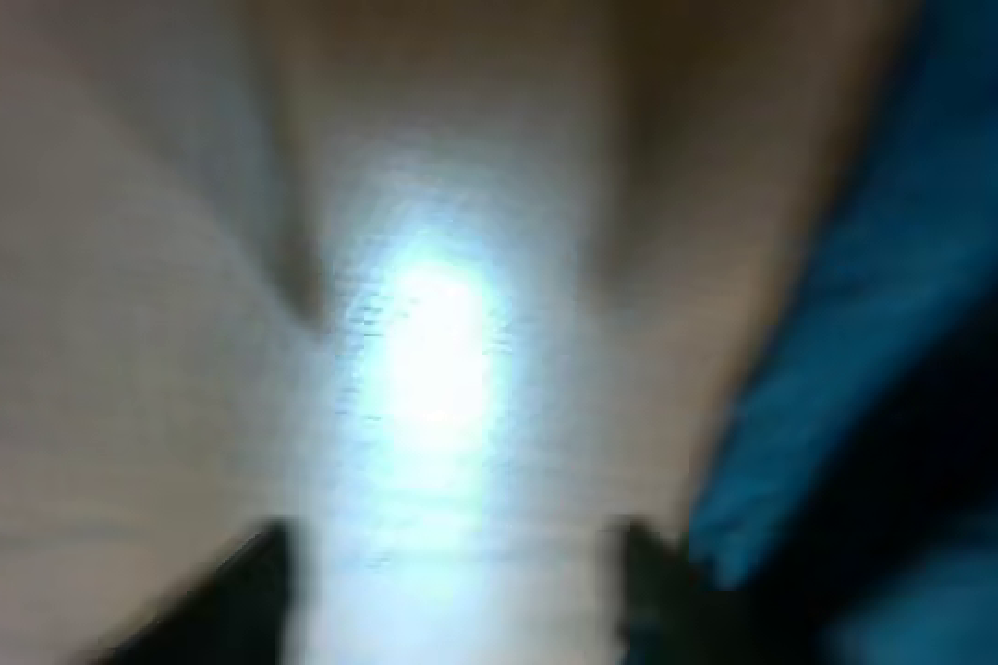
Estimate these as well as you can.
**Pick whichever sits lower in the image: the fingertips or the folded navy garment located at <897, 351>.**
the fingertips

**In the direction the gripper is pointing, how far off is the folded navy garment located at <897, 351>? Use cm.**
around 3.2 centimetres

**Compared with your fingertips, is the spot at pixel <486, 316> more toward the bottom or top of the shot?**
top

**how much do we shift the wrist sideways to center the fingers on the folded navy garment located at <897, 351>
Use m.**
right 0.087 metres

